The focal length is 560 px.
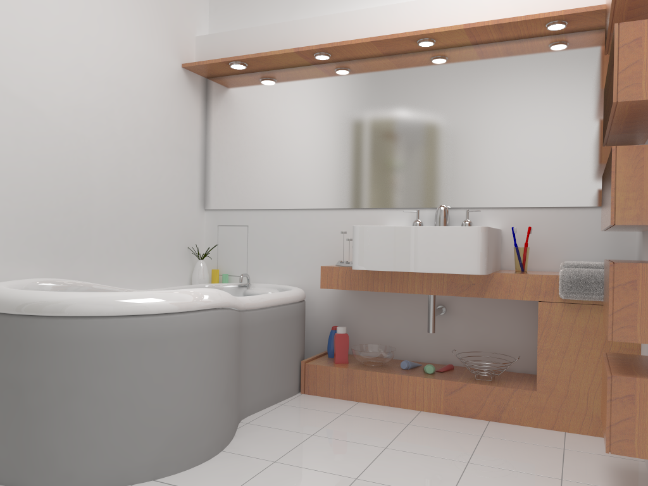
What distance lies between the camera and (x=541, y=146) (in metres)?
2.91

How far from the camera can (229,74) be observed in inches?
145

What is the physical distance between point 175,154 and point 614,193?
2.58 metres

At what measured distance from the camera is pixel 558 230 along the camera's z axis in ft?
9.46

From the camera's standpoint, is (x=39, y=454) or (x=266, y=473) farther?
(x=266, y=473)

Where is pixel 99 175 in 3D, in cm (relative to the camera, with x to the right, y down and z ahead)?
(-118, -36, 296)

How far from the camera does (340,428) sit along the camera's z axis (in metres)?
2.54

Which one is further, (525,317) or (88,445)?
(525,317)

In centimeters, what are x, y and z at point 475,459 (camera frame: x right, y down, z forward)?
(59, 85, 220)

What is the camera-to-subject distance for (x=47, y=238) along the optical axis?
2.68m

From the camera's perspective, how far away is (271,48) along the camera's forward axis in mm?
3433

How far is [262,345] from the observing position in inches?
109

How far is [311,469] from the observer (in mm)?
2071

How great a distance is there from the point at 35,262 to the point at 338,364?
5.25 ft

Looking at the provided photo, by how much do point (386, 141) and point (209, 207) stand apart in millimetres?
1295

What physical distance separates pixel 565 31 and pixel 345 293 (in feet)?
6.01

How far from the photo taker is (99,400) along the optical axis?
73.7 inches

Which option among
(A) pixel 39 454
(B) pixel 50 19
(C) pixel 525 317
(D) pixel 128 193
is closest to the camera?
(A) pixel 39 454

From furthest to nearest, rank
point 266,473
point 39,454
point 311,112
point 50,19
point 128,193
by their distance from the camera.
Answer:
point 311,112
point 128,193
point 50,19
point 266,473
point 39,454

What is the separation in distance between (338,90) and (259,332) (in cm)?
156

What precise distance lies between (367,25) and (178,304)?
201 centimetres

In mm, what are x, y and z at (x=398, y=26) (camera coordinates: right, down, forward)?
(414, -1197, 3099)

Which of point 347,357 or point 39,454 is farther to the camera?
point 347,357
